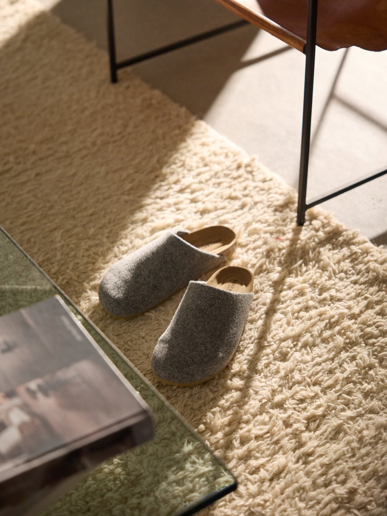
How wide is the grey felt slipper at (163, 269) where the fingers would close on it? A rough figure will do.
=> ~9cm
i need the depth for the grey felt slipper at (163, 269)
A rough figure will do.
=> ~134cm
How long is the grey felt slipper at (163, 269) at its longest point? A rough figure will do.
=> ~26cm
